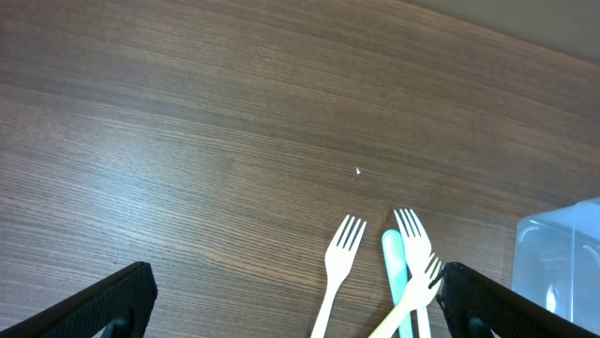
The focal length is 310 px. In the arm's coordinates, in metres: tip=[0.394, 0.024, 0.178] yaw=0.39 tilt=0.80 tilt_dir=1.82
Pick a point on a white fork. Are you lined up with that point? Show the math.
White fork: pixel (342, 249)
Spot straight below the gripper: (269, 276)
Offset right in the picture ~ 0.069 m
Offset up in the picture ~ 0.025 m
Picture right, in the arm's axes = (cos(yaw), sin(yaw)) = (cos(0.39), sin(0.39)) = (0.925, 0.380)
Picture up, in the arm's axes = (-sin(yaw), cos(yaw)) = (-0.380, 0.925)
Move = offset right * picture right + offset up * picture up = 0.069 * (0.925, 0.380) + 0.025 * (-0.380, 0.925) = (0.054, 0.049) m
New position = tip + move = (0.394, 0.024) + (0.054, 0.049) = (0.448, 0.073) m
Distance to move = sqrt(0.054**2 + 0.049**2) = 0.073 m
Lined up (within 0.02 m)? 0.073 >= 0.02, so no
